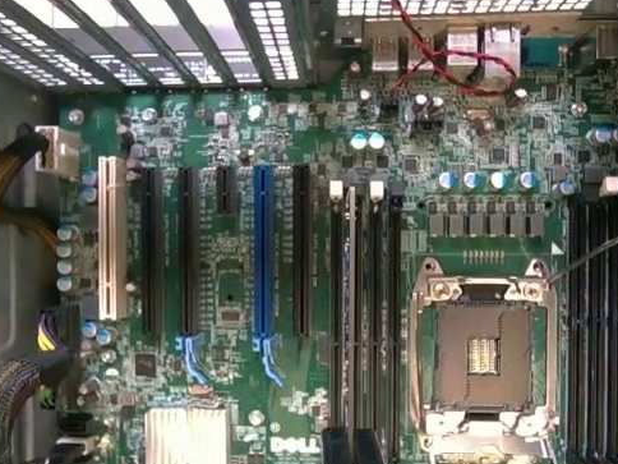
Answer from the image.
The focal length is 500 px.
Q1. Find the depth of the point at (332, 239). Reply in plain English.
A1. 10.6 inches from the camera.

Q2. what is distance of the point at (550, 170) to the camera
Reply in plain English.
A2. It's about 10.5 inches away.

Q3. How far are the point at (49, 174) and the point at (424, 37) from each other? Reply in plain English.
A3. Roughly 8.3 inches in a straight line.

Q4. I'm wondering how far the point at (402, 432) is from the point at (332, 239). Reply in plain English.
A4. Just about 4.3 inches.

Q5. The point at (120, 101) is how far from the point at (515, 61)? Reply in plain English.
A5. Roughly 8.1 inches in a straight line.

Q6. is the point at (49, 174) closer than 5 inches to the camera
Write 1 for yes and 0 for no.
A6. 0

Q7. For this image, determine the depth of the point at (515, 61). Reply in plain English.
A7. 9.4 inches.

